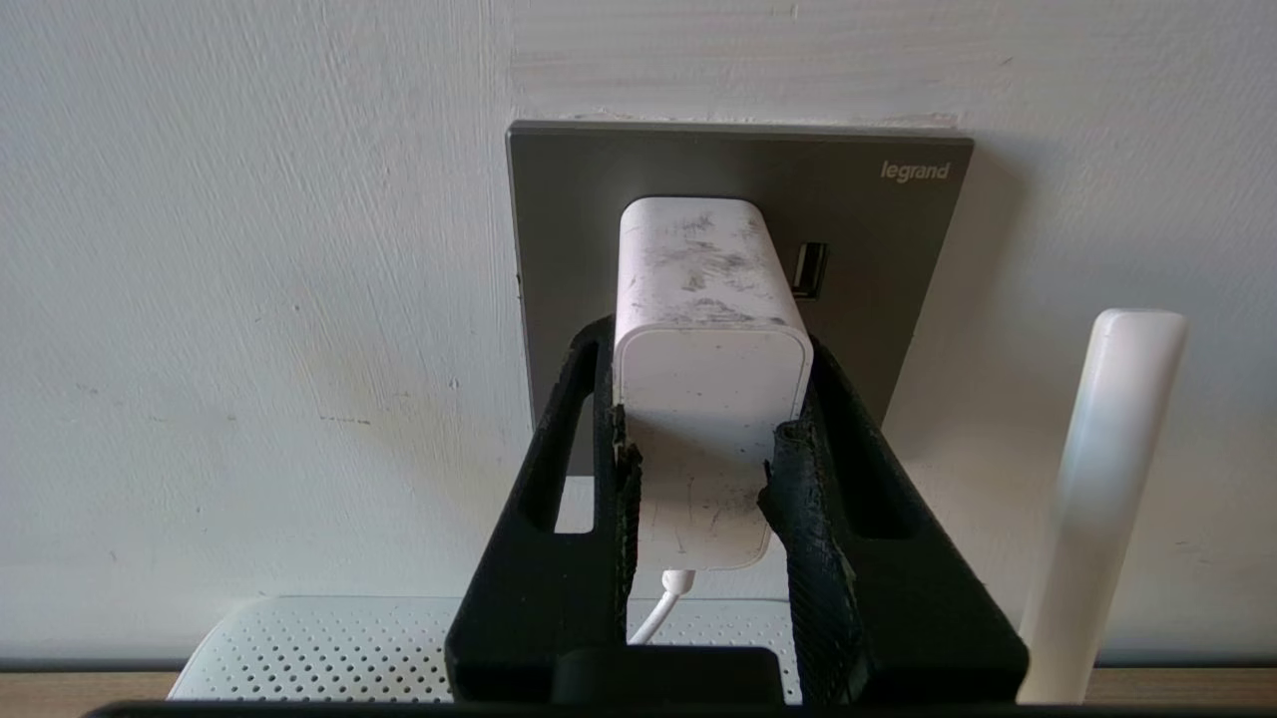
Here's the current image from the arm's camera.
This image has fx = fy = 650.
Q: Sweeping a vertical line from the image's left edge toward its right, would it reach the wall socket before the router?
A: No
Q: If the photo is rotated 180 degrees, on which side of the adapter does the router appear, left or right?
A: Right
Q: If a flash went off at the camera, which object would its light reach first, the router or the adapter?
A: The adapter
